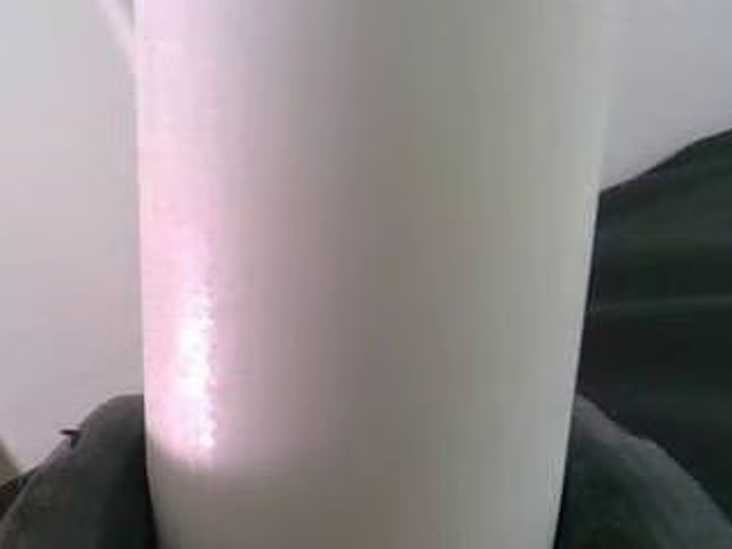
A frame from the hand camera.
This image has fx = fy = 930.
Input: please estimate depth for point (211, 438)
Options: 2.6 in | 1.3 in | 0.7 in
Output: 2.6 in
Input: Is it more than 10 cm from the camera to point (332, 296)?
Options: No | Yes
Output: No
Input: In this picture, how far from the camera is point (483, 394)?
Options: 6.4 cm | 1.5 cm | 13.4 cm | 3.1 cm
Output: 6.4 cm
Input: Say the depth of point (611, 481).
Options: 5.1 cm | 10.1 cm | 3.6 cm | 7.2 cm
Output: 7.2 cm
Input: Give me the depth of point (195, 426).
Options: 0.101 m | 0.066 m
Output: 0.066 m
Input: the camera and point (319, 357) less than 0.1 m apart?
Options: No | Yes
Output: Yes
